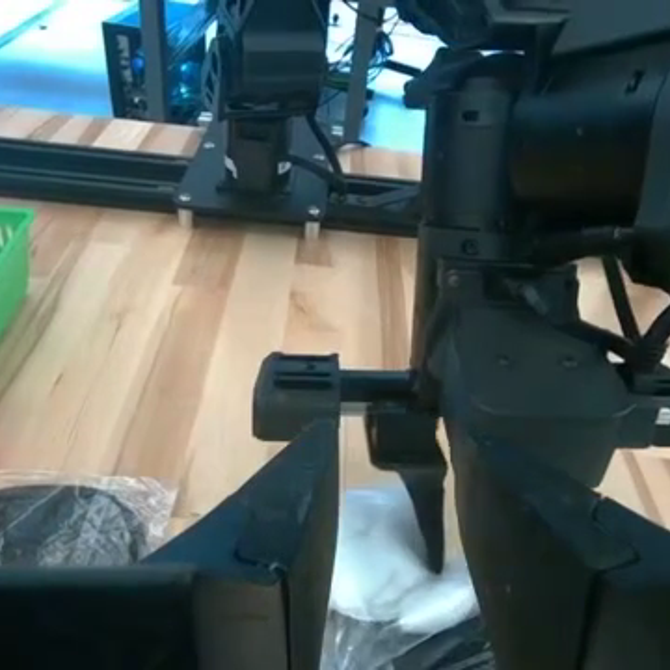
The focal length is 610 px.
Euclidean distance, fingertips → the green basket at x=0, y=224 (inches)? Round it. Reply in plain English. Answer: The distance from the fingertips to the green basket at x=0, y=224 is 15 inches.
